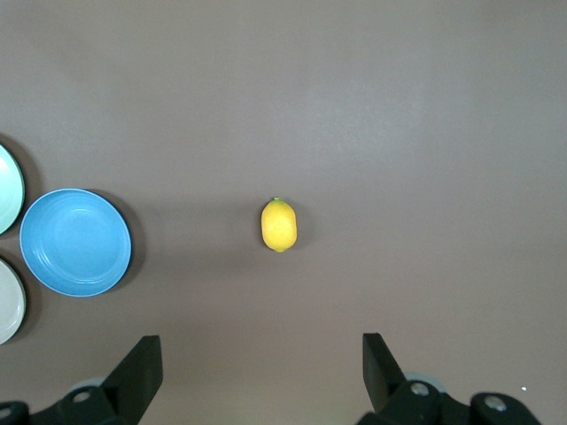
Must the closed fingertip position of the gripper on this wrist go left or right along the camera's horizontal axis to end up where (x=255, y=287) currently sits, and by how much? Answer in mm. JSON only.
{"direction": "left", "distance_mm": 45}

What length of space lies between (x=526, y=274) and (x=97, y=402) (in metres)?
0.719

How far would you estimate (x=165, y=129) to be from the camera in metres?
0.591

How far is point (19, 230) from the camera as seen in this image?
62.5cm

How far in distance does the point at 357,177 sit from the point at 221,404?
51.4cm

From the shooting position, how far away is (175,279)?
635 mm

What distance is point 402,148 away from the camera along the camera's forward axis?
1.930 ft

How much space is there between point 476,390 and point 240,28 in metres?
0.793

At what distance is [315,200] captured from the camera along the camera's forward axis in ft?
1.989

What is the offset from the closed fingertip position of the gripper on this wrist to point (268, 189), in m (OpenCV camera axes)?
(-0.019, -0.102, 0.441)

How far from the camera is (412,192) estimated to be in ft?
1.969

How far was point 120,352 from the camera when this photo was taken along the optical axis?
66.1 centimetres

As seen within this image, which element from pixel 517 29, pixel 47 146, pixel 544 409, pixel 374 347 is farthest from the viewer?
pixel 544 409

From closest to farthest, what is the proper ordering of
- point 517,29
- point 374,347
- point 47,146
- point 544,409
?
point 374,347 → point 517,29 → point 47,146 → point 544,409

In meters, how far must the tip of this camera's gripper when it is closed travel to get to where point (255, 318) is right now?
0.501

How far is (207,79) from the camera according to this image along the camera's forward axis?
57.7 cm

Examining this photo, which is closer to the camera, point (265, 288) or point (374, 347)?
point (374, 347)

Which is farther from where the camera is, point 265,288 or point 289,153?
point 265,288

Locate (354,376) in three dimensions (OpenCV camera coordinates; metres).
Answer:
(0.133, 0.315, 0.659)

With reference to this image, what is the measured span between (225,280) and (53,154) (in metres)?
0.378

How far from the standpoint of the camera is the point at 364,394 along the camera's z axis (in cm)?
66.4

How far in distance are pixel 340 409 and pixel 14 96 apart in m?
0.828

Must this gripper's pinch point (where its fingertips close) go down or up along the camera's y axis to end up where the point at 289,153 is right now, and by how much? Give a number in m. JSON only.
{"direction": "up", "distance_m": 0.164}

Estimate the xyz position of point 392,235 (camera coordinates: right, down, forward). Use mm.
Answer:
(192, 39, 613)

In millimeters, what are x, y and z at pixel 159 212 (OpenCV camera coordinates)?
(-226, -2, 615)

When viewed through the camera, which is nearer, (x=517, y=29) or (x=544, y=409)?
(x=517, y=29)

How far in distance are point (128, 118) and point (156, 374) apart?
1.797 ft
